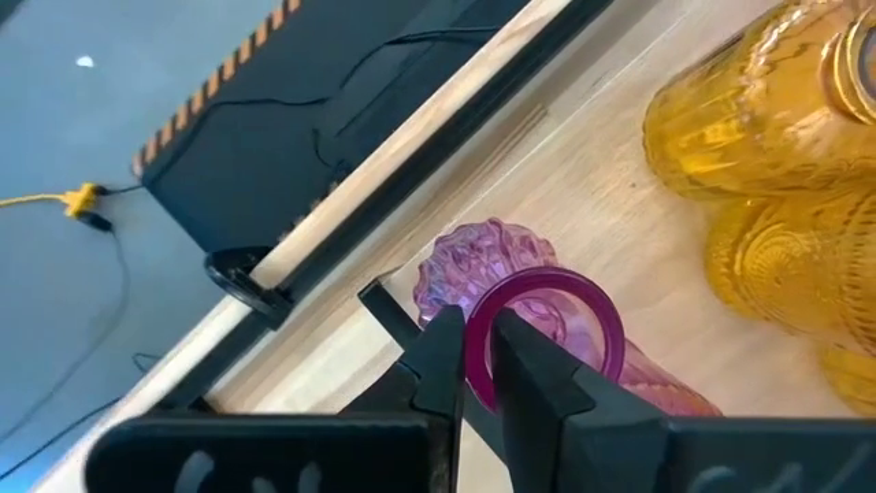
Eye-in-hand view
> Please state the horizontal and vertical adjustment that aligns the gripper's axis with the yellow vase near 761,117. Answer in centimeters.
8.7 centimeters to the right, 4.8 centimeters up.
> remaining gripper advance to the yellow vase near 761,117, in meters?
About 0.043 meters.
